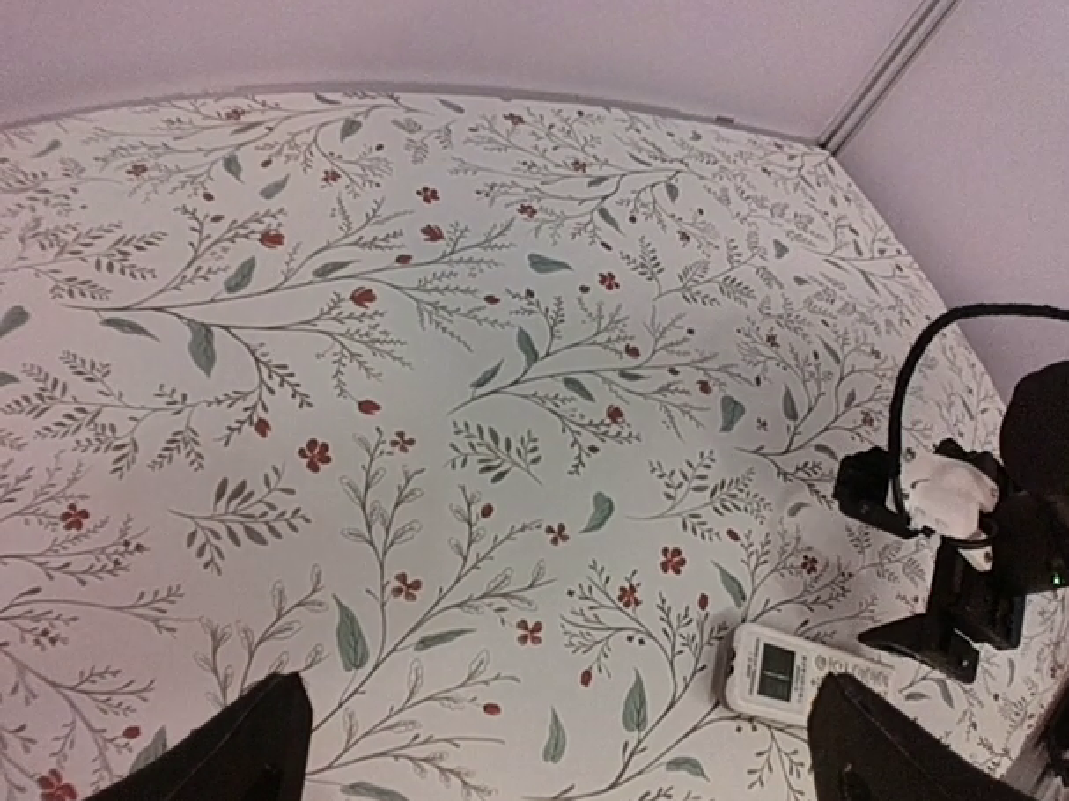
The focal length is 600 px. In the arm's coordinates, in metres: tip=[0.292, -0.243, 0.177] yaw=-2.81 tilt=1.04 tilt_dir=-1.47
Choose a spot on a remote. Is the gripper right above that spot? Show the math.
Remote: pixel (775, 676)
Where the gripper would land: (415, 732)
Offset right in the image: about 0.179 m
Offset up in the image: about 0.026 m
Image right, in the arm's axes = (cos(yaw), sin(yaw)) = (cos(-2.81), sin(-2.81)) = (-0.946, -0.326)
Image up, in the arm's axes = (-sin(yaw), cos(yaw)) = (0.326, -0.946)
Move = offset right * image right + offset up * image up = 0.179 * (-0.946, -0.326) + 0.026 * (0.326, -0.946) = (-0.161, -0.083) m
Target = tip + move = (0.292, -0.243) + (-0.161, -0.083) = (0.131, -0.326) m
Distance to move = sqrt((-0.161)^2 + (-0.083)^2) = 0.181 m
Lined up (within 0.02 m)? 0.181 >= 0.02, so no
